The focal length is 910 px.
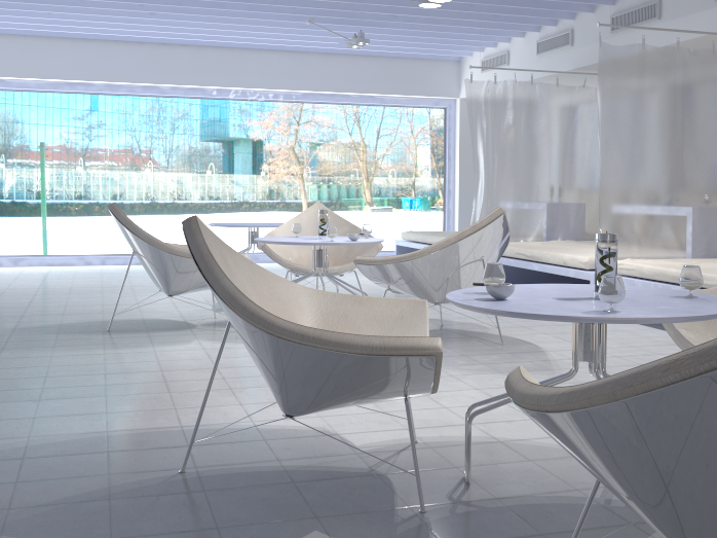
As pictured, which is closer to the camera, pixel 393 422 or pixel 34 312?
pixel 393 422

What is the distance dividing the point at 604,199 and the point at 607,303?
3.84 m

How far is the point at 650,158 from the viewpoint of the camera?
6156 mm

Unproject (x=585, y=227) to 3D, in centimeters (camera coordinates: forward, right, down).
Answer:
(852, 214, -39)

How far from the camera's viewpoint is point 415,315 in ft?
9.98

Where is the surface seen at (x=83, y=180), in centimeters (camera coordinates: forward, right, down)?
(1166, -347, -112)

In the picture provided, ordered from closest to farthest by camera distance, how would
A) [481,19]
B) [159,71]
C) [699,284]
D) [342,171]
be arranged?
[699,284] < [481,19] < [159,71] < [342,171]

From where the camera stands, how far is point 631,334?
17.6 feet

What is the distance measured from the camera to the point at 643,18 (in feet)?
23.6

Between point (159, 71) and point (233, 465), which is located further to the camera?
point (159, 71)

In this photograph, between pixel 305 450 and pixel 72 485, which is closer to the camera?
pixel 72 485

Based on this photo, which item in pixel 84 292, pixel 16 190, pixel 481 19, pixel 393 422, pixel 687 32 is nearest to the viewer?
pixel 393 422

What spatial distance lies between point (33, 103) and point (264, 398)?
29.3 ft

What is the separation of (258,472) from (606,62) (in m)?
4.29

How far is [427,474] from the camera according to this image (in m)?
2.71

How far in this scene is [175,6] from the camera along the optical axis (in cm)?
835

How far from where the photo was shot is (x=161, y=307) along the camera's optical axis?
6613 millimetres

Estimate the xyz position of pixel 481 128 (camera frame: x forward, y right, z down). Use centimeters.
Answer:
(815, 111, -127)

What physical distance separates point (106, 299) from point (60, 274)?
237cm

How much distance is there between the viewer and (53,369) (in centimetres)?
430

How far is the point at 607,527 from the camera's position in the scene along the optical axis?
2.28 metres

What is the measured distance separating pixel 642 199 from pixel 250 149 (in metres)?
7.03

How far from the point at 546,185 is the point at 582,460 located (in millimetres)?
6970
